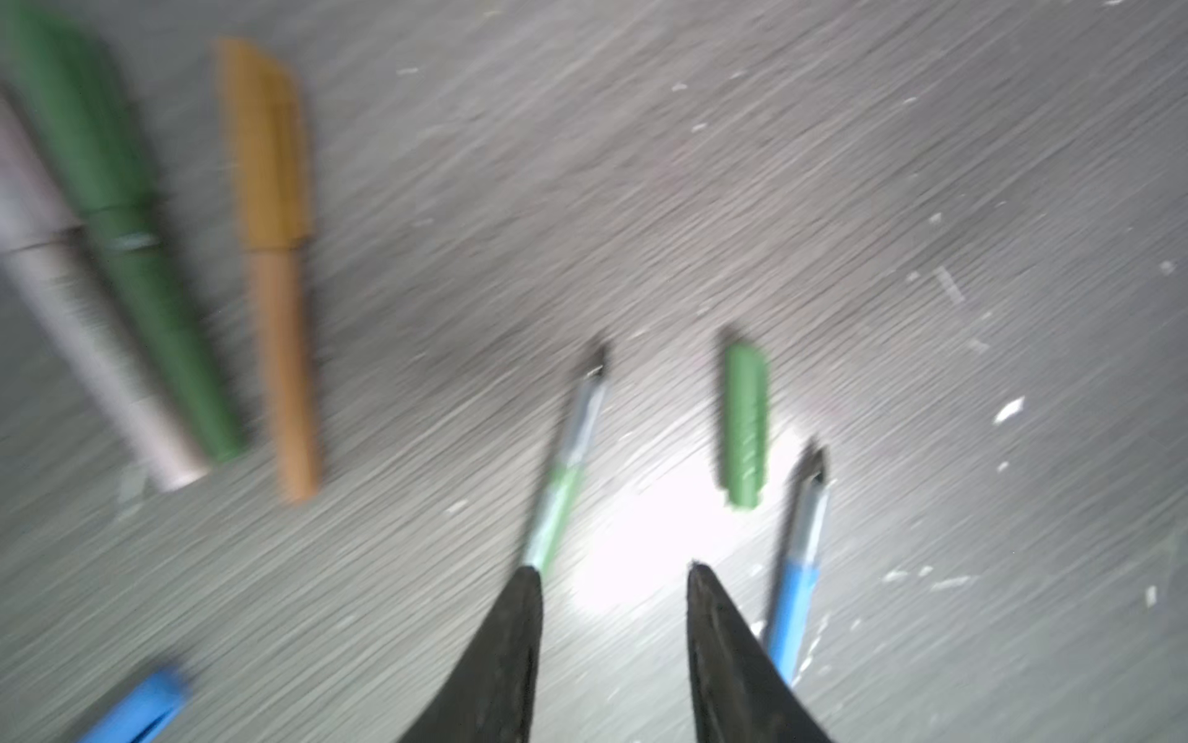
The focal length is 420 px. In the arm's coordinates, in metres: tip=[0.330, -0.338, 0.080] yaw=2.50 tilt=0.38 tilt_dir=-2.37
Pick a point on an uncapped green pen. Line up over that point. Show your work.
Uncapped green pen: at (564, 462)
Where the gripper would land: (593, 479)
Error right in the image ~ -0.011 m
Error up in the image ~ 0.008 m
Image right, in the arm's axes = (cos(yaw), sin(yaw)) = (cos(2.50), sin(2.50)) = (-0.801, 0.598)
Image up, in the arm's axes = (-sin(yaw), cos(yaw)) = (-0.598, -0.801)
Move = error right * image right + error up * image up = -0.011 * (-0.801, 0.598) + 0.008 * (-0.598, -0.801) = (0.004, -0.013) m
New position = tip + move = (0.330, -0.338) + (0.004, -0.013) = (0.334, -0.351) m
Length of the move = sqrt(0.004**2 + (-0.013)**2) = 0.014 m
Lined up before the move (within 0.02 m)? 0.014 < 0.02, so yes
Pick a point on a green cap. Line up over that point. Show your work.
Green cap: at (747, 425)
Where the gripper would land: (593, 479)
Error right in the image ~ 0.056 m
Error up in the image ~ 0.022 m
Image right, in the arm's axes = (cos(yaw), sin(yaw)) = (cos(2.50), sin(2.50)) = (-0.801, 0.598)
Image up, in the arm's axes = (-sin(yaw), cos(yaw)) = (-0.598, -0.801)
Move = error right * image right + error up * image up = 0.056 * (-0.801, 0.598) + 0.022 * (-0.598, -0.801) = (-0.058, 0.016) m
New position = tip + move = (0.330, -0.338) + (-0.058, 0.016) = (0.272, -0.322) m
Length of the move = sqrt((-0.058)**2 + 0.016**2) = 0.060 m
Lined up before the move (within 0.02 m)? 0.060 >= 0.02, so no
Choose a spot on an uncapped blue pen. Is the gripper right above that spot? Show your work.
Uncapped blue pen: at (799, 564)
Where the gripper would land: (593, 479)
Error right in the image ~ 0.080 m
Error up in the image ~ -0.032 m
Image right, in the arm's axes = (cos(yaw), sin(yaw)) = (cos(2.50), sin(2.50)) = (-0.801, 0.598)
Image up, in the arm's axes = (-sin(yaw), cos(yaw)) = (-0.598, -0.801)
Move = error right * image right + error up * image up = 0.080 * (-0.801, 0.598) + (-0.032) * (-0.598, -0.801) = (-0.045, 0.073) m
New position = tip + move = (0.330, -0.338) + (-0.045, 0.073) = (0.285, -0.265) m
Length of the move = sqrt((-0.045)**2 + 0.073**2) = 0.086 m
Lined up (within 0.02 m)? 0.086 >= 0.02, so no
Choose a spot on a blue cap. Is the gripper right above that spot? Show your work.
Blue cap: at (137, 707)
Where the gripper would land: (593, 479)
Error right in the image ~ -0.165 m
Error up in the image ~ -0.070 m
Image right, in the arm's axes = (cos(yaw), sin(yaw)) = (cos(2.50), sin(2.50)) = (-0.801, 0.598)
Image up, in the arm's axes = (-sin(yaw), cos(yaw)) = (-0.598, -0.801)
Move = error right * image right + error up * image up = -0.165 * (-0.801, 0.598) + (-0.070) * (-0.598, -0.801) = (0.174, -0.043) m
New position = tip + move = (0.330, -0.338) + (0.174, -0.043) = (0.504, -0.381) m
Length of the move = sqrt(0.174**2 + (-0.043)**2) = 0.179 m
Lined up (within 0.02 m)? 0.179 >= 0.02, so no
